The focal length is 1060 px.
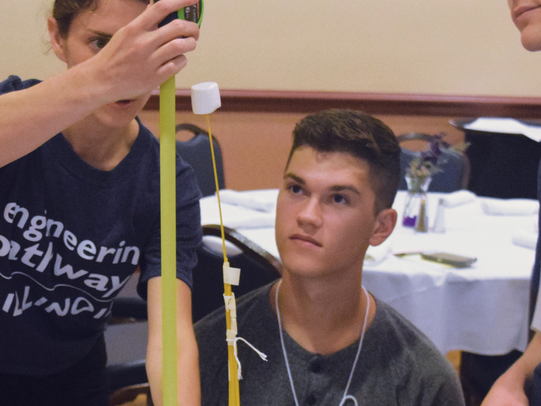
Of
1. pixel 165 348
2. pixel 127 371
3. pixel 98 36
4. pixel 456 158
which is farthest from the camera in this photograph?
pixel 456 158

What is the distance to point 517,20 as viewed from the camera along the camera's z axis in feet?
4.69

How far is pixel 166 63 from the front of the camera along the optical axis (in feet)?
3.40

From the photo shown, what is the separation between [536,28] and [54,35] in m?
0.67

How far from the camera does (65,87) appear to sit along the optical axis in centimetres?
116

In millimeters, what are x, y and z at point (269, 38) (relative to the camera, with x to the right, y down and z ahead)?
(-8, -850, 5588)

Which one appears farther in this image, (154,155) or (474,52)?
(474,52)

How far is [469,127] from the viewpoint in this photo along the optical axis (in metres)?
4.54

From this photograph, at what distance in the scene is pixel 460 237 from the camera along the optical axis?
3231mm

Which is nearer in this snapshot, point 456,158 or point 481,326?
point 481,326

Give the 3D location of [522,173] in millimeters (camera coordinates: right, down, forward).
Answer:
(1038, -118, 4486)

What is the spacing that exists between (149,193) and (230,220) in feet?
5.46

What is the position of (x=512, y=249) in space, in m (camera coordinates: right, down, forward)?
(0.69, 0.13, 3.09)

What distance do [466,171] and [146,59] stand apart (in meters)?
3.33

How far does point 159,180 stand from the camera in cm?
152

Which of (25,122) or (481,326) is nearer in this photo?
(25,122)

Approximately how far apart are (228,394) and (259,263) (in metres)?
0.90

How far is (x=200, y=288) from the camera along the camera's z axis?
269cm

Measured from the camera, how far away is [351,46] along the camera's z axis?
570 centimetres

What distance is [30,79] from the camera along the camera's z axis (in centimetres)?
175

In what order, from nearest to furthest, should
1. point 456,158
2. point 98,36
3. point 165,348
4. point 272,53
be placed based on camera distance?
point 165,348, point 98,36, point 456,158, point 272,53

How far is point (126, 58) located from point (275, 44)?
460 centimetres

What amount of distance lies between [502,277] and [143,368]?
0.96 meters
